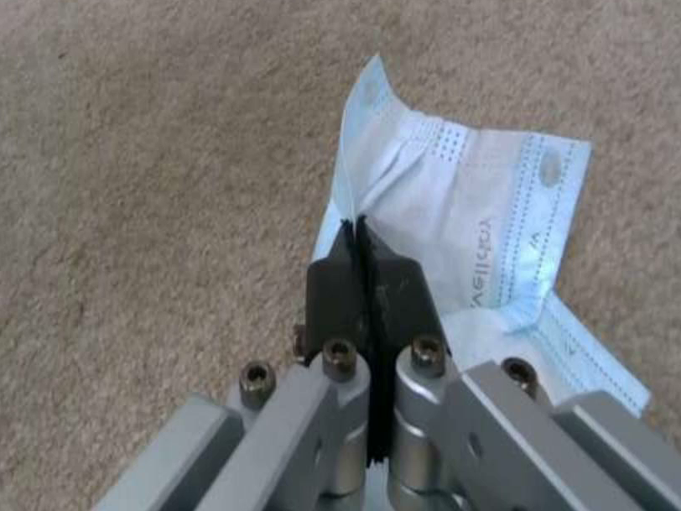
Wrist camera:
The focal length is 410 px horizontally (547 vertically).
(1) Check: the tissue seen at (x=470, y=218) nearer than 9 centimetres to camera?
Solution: No.
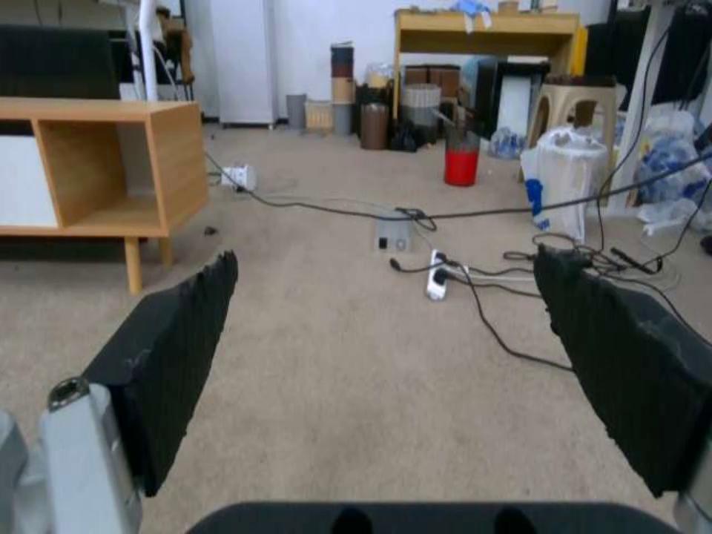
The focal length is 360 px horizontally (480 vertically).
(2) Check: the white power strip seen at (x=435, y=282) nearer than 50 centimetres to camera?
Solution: No.
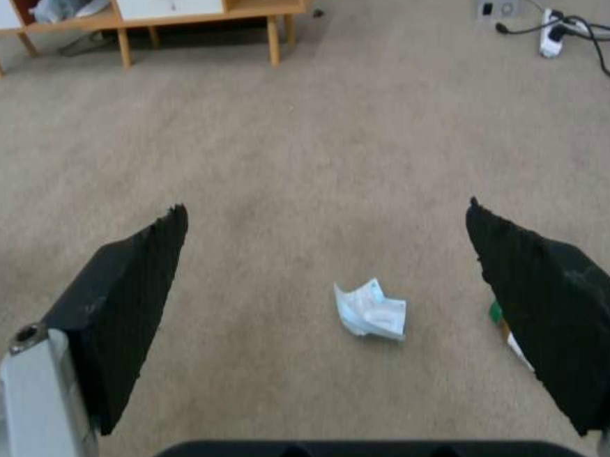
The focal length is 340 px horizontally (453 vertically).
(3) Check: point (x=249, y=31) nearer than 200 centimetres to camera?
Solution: Yes.
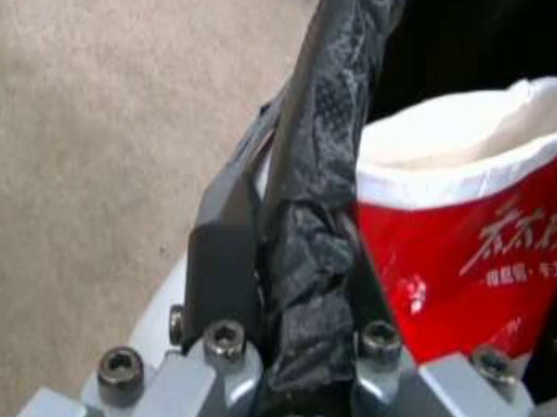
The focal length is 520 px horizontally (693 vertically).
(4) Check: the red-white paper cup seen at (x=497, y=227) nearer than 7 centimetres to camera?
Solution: No.
